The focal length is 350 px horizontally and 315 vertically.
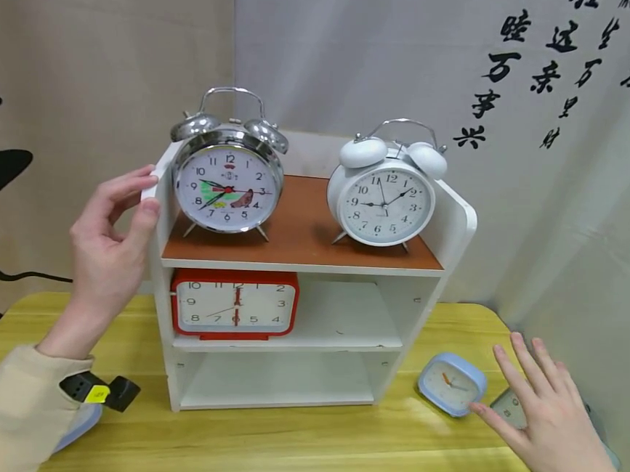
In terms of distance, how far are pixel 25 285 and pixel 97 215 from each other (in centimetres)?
49.0

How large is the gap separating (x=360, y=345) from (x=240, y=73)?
429mm

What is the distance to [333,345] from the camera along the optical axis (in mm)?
454

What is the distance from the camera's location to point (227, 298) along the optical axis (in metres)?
0.409

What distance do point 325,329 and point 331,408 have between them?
17.5 centimetres

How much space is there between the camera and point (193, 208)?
13.42 inches

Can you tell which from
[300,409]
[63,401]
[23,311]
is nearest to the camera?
[63,401]

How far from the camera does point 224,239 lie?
1.204ft

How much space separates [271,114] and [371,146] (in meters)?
0.219

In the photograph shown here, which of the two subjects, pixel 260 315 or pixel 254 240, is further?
pixel 260 315

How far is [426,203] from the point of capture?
0.375 metres

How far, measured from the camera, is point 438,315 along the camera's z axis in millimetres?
787

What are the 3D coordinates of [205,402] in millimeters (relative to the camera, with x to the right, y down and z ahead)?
(-163, 275, 510)

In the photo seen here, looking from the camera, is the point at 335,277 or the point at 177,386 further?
the point at 335,277

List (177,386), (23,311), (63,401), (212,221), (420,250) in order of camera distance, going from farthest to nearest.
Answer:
(23,311)
(177,386)
(420,250)
(212,221)
(63,401)

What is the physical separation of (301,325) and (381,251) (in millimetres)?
171

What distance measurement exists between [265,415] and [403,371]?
0.950 ft

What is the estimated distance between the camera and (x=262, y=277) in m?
0.396

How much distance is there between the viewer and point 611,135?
1.826 ft

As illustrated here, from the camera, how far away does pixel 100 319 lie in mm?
280

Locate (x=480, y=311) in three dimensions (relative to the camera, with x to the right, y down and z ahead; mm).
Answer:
(384, 195, 817)

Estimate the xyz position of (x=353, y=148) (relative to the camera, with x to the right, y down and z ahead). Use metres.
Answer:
(0.037, -0.095, 0.344)

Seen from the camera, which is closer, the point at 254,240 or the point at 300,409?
the point at 254,240
